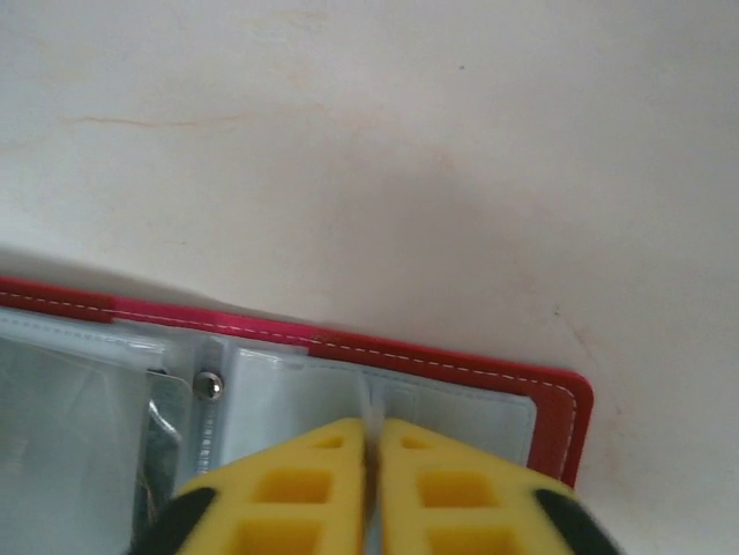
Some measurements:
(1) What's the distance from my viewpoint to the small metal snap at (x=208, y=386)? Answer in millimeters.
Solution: Approximately 95 mm
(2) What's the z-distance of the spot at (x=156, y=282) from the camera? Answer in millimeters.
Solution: Approximately 99 mm
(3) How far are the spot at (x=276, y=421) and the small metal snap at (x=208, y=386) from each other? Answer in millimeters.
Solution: Approximately 16 mm
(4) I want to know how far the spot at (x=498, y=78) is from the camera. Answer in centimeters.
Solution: Approximately 8.8 cm
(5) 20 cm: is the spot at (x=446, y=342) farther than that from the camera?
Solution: No
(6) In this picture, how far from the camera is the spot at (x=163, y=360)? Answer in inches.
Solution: Approximately 3.7 in
